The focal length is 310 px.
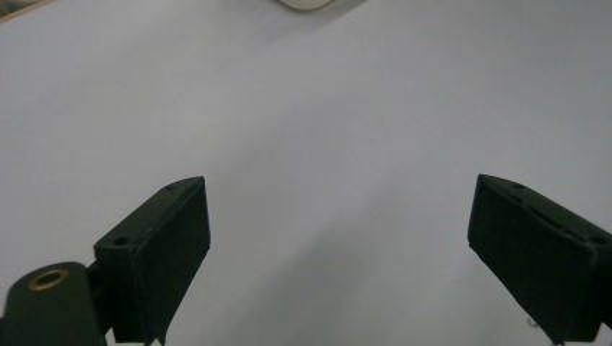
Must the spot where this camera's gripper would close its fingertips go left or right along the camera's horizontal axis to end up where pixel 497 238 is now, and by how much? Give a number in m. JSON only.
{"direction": "right", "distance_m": 0.044}

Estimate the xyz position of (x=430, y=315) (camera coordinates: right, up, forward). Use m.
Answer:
(0.051, -0.058, 0.128)

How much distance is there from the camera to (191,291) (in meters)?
0.14

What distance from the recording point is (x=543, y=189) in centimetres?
15.2

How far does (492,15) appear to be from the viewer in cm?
22.7

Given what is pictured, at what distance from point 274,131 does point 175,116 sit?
2.72 inches

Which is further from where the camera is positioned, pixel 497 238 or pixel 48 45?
pixel 48 45

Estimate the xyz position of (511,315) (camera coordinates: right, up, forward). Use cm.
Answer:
(8.3, -5.7, 12.5)

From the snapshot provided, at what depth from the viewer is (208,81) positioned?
0.22 metres

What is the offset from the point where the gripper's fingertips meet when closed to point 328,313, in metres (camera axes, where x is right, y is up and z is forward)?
(0.000, -0.052, 0.018)

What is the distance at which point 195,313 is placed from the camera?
0.14 m

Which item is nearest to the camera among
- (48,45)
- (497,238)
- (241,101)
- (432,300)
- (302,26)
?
(497,238)

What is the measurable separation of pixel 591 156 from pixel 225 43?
0.24 meters

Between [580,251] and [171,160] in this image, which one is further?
[171,160]

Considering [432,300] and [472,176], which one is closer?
[432,300]

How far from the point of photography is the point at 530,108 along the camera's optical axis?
17.9 cm

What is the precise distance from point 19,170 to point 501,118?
28.9 cm

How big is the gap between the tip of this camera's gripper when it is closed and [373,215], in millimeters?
48

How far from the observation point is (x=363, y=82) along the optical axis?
0.664 ft

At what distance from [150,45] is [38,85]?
3.42 inches

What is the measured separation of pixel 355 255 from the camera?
0.14 meters

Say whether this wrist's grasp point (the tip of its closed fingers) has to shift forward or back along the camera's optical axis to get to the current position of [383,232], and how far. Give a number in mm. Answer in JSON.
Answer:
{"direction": "forward", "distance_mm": 35}

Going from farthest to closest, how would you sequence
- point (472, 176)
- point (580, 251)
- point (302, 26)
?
point (302, 26)
point (472, 176)
point (580, 251)

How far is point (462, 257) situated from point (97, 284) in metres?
0.14

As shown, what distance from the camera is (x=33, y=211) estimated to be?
0.17 m

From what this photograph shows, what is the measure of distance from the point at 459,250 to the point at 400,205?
0.107ft

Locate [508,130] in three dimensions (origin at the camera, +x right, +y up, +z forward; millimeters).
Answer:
(112, 24, 172)
